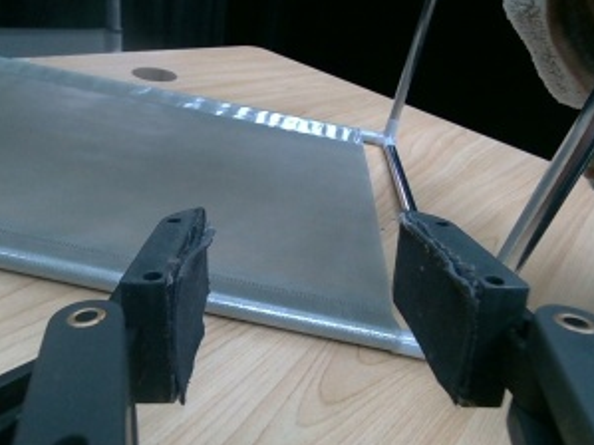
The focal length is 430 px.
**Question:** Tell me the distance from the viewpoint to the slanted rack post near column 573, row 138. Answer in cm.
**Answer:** 14.9 cm

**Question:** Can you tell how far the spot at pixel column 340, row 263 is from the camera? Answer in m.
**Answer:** 0.251 m

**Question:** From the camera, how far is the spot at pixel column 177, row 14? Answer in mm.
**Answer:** 2075 mm

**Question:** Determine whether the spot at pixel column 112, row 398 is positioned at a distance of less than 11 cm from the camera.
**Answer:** yes

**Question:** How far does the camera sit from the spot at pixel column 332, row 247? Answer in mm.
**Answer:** 262 mm

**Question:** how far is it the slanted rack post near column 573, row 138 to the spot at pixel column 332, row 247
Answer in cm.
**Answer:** 13.9 cm

